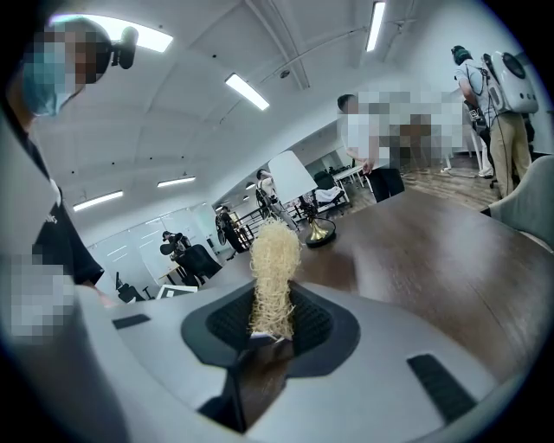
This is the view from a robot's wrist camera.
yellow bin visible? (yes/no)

No

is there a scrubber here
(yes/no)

Yes

